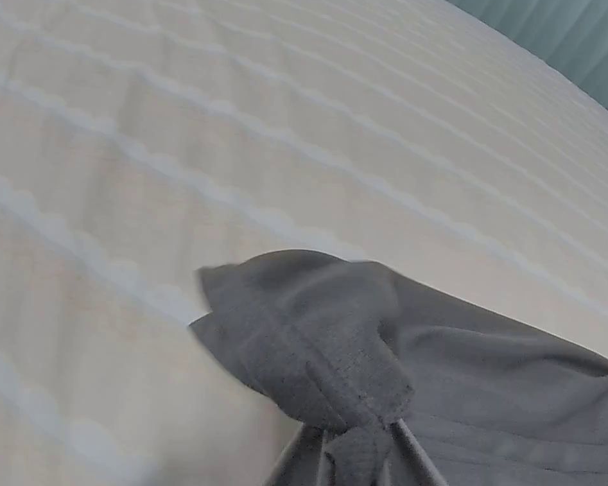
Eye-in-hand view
Of the pair point (440,429) and point (601,65), the one farther out is point (601,65).
The depth of point (264,223) is 20.9 cm.
Point (277,150) appears at a camera distance of 24.8 cm.
The distance of point (264,223) from point (190,195) is about 5.0 cm.
The camera is separated from point (233,216) by 20.6 cm.
